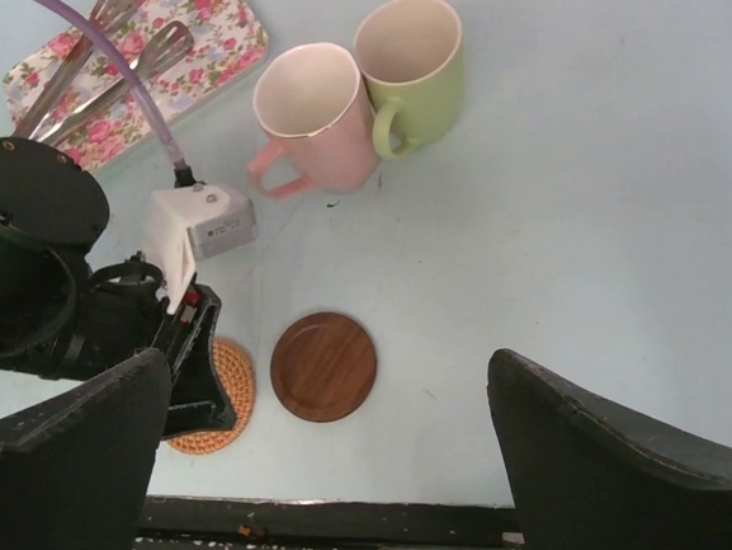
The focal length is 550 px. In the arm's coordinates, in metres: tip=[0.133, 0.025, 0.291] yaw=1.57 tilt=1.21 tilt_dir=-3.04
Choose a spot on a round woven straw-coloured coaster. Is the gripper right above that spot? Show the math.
Round woven straw-coloured coaster: at (242, 386)
Going straight down, the gripper lands at: (434, 432)
Offset right in the picture ≈ -0.156 m
Offset up in the picture ≈ 0.042 m
Picture right, in the arm's axes = (cos(yaw), sin(yaw)) = (cos(1.57), sin(1.57)) = (0.001, 1.000)
Picture up, in the arm's axes = (-sin(yaw), cos(yaw)) = (-1.000, 0.001)
Move = offset right × picture right + offset up × picture up = -0.156 × (0.001, 1.000) + 0.042 × (-1.000, 0.001) = (-0.042, -0.156) m
Goal = tip + move = (0.133, 0.025) + (-0.042, -0.156) = (0.091, -0.131) m
Distance to move = √((-0.042)² + (-0.156)²) = 0.162 m
Lined up (within 0.02 m)? 0.162 ≥ 0.02, so no
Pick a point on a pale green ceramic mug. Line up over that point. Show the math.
Pale green ceramic mug: at (407, 41)
Going straight down, the gripper lands at: (434, 432)
Offset right in the picture ≈ 0.008 m (measured in the arm's xy plane; from this camera angle, the point appears left of the landing spot)
Offset up in the picture ≈ 0.297 m
Picture right, in the arm's axes = (cos(yaw), sin(yaw)) = (cos(1.57), sin(1.57)) = (0.001, 1.000)
Picture up, in the arm's axes = (-sin(yaw), cos(yaw)) = (-1.000, 0.001)
Move = offset right × picture right + offset up × picture up = 0.008 × (0.001, 1.000) + 0.297 × (-1.000, 0.001) = (-0.297, 0.008) m
Goal = tip + move = (0.133, 0.025) + (-0.297, 0.008) = (-0.164, 0.033) m
Distance to move = √((-0.297)² + 0.008²) = 0.297 m
Lined up already (within 0.02 m)? 0.297 ≥ 0.02, so no
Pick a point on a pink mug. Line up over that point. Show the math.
Pink mug: at (310, 97)
Going straight down, the gripper lands at: (434, 432)
Offset right in the picture ≈ -0.071 m
Offset up in the picture ≈ 0.255 m
Picture right, in the arm's axes = (cos(yaw), sin(yaw)) = (cos(1.57), sin(1.57)) = (0.001, 1.000)
Picture up, in the arm's axes = (-sin(yaw), cos(yaw)) = (-1.000, 0.001)
Move = offset right × picture right + offset up × picture up = -0.071 × (0.001, 1.000) + 0.255 × (-1.000, 0.001) = (-0.255, -0.071) m
Goal = tip + move = (0.133, 0.025) + (-0.255, -0.071) = (-0.122, -0.046) m
Distance to move = √((-0.255)² + (-0.071)²) = 0.265 m
Lined up already (within 0.02 m)? 0.265 ≥ 0.02, so no
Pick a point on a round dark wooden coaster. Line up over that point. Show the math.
Round dark wooden coaster: at (325, 351)
Going straight down, the gripper lands at: (434, 432)
Offset right in the picture ≈ -0.083 m
Offset up in the picture ≈ 0.067 m
Picture right, in the arm's axes = (cos(yaw), sin(yaw)) = (cos(1.57), sin(1.57)) = (0.001, 1.000)
Picture up, in the arm's axes = (-sin(yaw), cos(yaw)) = (-1.000, 0.001)
Move = offset right × picture right + offset up × picture up = -0.083 × (0.001, 1.000) + 0.067 × (-1.000, 0.001) = (-0.067, -0.083) m
Goal = tip + move = (0.133, 0.025) + (-0.067, -0.083) = (0.066, -0.058) m
Distance to move = √((-0.067)² + (-0.083)²) = 0.107 m
Lined up already (within 0.02 m)? 0.107 ≥ 0.02, so no
